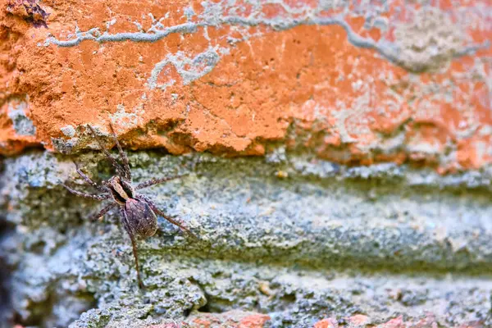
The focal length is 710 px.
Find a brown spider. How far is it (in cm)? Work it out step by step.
Position in the image: (127, 199)
Opposite edges: (88, 125), (142, 286)
Apparent span = √((142 − 88)² + (286 − 125)²) = 170 px
Physical span ≈ 2.8 cm
Depth = focal length × physical span ÷ apparent span = 710 × 2.8 ÷ 170 = 11.7 cm
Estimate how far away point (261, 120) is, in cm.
12.0
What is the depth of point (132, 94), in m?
0.114
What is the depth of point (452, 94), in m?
0.132
